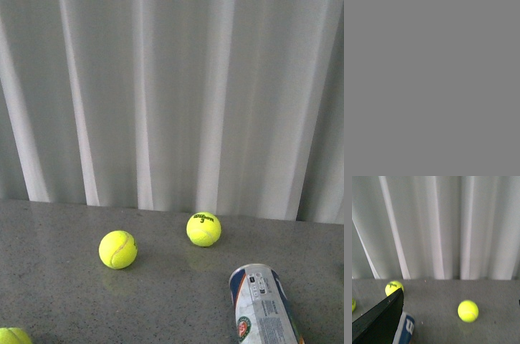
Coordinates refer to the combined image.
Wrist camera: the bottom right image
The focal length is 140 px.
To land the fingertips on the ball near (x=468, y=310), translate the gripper 5.7 centimetres to the right, 28.5 centimetres down and 22.8 centimetres forward.
